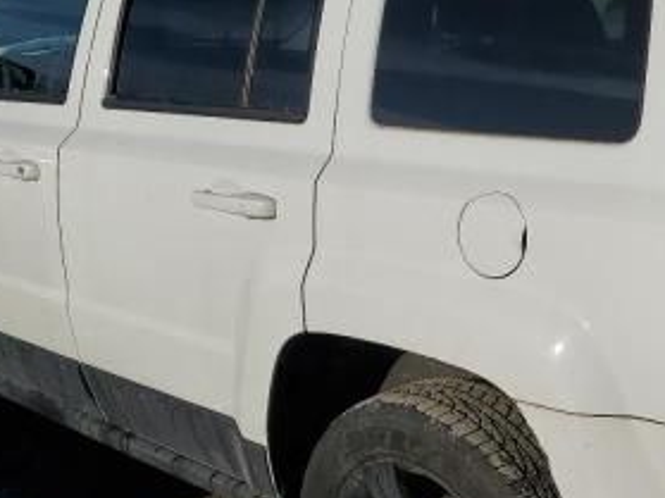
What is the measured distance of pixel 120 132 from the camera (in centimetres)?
325

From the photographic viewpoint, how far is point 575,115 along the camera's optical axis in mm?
2223

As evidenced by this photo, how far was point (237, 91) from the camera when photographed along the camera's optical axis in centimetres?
295

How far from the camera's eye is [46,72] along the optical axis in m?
3.63

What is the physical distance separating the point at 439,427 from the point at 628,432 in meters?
0.44

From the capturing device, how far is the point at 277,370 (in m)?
2.80

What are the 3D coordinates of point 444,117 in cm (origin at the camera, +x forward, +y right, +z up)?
(246, 23, 27)

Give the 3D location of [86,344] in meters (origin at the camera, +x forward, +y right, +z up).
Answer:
(3.46, -0.68, -0.27)

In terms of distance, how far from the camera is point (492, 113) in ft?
7.79

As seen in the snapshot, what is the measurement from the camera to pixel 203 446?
3.19m

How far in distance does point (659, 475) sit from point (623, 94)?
0.70 metres

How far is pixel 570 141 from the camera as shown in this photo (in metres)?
2.21

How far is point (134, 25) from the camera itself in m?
3.32

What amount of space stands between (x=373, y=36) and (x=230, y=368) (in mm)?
886

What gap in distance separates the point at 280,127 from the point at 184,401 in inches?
31.8

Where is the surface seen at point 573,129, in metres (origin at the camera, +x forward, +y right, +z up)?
(2.21, 0.45, 0.22)
